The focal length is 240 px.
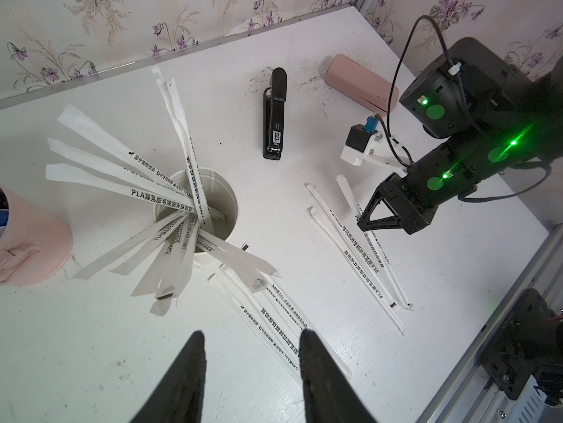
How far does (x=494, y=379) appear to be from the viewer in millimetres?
419

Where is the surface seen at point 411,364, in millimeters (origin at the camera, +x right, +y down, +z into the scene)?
(202, 224, 397)

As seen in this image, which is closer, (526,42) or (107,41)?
(107,41)

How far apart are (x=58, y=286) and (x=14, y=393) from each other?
0.110m

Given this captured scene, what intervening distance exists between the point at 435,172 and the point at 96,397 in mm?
466

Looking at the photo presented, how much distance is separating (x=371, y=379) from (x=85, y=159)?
44.0 centimetres

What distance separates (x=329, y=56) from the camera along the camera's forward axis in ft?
1.870

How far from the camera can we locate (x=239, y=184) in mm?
400

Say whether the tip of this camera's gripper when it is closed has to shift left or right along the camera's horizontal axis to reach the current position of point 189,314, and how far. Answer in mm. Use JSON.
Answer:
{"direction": "left", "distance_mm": 118}

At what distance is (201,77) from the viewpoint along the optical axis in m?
0.446

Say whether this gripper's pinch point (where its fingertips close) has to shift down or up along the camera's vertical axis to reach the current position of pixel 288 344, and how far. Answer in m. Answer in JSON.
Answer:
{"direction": "down", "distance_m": 0.129}

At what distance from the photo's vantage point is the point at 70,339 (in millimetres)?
269

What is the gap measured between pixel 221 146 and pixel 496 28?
25.04 inches

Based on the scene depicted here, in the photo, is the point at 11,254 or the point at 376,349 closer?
the point at 11,254

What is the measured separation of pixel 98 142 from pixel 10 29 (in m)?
0.332

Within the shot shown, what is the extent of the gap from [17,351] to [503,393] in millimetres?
702

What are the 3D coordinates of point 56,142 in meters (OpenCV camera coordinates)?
(-0.158, -0.045, 0.150)

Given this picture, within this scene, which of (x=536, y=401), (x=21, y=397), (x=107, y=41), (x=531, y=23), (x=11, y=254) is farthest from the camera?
(x=531, y=23)

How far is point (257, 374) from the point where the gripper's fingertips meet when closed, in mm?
278

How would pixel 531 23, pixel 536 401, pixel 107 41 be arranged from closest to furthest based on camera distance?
pixel 107 41 → pixel 536 401 → pixel 531 23

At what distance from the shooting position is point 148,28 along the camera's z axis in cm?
40.7

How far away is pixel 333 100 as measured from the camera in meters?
0.528

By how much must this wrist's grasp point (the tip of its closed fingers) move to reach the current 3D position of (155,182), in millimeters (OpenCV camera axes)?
(-121, -78, 136)

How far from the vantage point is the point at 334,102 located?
1.725ft

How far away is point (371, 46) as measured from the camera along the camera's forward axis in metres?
0.630

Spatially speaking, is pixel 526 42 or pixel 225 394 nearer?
pixel 225 394

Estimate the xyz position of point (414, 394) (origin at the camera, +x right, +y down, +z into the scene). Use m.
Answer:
(0.199, 0.258, 0.384)
